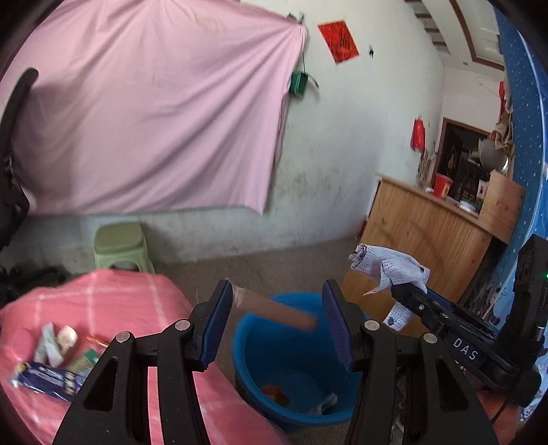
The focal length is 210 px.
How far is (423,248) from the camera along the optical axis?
480mm

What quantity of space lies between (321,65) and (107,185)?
133.5 cm

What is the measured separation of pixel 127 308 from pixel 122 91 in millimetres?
855

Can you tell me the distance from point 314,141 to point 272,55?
1.983 ft

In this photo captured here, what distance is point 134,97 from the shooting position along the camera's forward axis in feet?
1.918

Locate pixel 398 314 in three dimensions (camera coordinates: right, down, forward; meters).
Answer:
(0.101, 0.068, 0.141)

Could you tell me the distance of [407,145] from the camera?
188.5cm

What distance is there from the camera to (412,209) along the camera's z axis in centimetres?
50.3

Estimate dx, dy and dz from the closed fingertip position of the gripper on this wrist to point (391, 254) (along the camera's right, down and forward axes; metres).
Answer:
(0.099, -0.015, 0.028)

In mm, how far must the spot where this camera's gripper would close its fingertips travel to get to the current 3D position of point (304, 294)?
296

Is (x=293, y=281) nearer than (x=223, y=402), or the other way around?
(x=223, y=402)

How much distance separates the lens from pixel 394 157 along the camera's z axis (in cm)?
181.8

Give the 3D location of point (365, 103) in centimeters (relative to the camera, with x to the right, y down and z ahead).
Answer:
(69.7, -97.9, 129.5)

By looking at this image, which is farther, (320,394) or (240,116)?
(240,116)

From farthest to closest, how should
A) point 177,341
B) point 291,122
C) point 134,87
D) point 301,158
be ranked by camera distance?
point 301,158 > point 291,122 > point 134,87 > point 177,341

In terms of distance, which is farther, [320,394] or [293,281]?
[293,281]

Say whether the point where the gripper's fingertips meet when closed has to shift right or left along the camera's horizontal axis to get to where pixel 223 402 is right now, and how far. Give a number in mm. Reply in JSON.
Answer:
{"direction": "left", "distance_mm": 50}

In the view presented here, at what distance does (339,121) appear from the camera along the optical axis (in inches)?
49.21

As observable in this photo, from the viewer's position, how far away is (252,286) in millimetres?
1078

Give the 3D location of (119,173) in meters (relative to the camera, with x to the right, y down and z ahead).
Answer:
(-0.657, -0.245, 0.686)

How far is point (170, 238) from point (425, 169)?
329.4 cm

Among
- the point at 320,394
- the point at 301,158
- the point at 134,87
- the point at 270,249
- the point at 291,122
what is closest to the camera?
the point at 320,394

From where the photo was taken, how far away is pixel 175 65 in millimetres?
607

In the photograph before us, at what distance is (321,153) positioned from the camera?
4.242 ft

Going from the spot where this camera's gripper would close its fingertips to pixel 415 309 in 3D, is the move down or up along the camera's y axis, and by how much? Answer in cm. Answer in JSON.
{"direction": "down", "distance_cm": 2.3}

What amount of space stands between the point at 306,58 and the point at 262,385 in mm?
1478

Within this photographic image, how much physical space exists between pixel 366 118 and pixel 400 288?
166.8 cm
